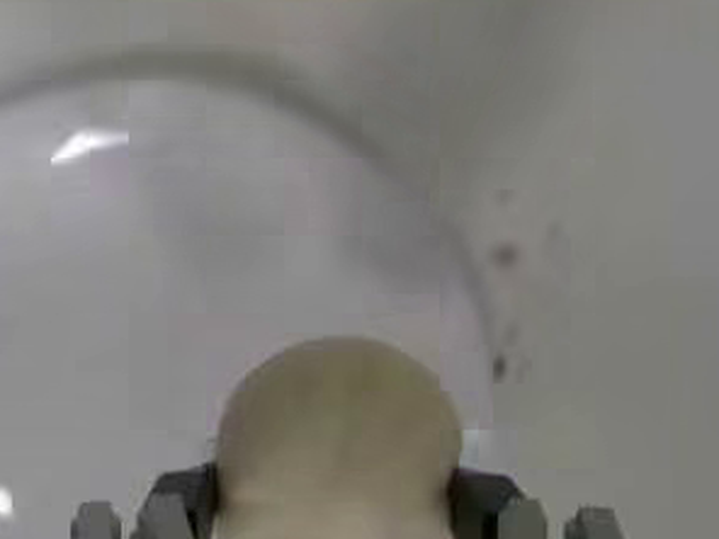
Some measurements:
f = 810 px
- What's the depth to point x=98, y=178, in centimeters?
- 36.0 centimeters
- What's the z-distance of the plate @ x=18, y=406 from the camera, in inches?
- 13.7 inches
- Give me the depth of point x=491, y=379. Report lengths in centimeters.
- 39.6 centimeters
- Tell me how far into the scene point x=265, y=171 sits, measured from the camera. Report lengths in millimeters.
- 378 millimeters
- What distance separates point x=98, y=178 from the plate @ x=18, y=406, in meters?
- 0.109 meters
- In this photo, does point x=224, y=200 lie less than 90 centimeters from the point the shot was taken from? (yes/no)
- yes
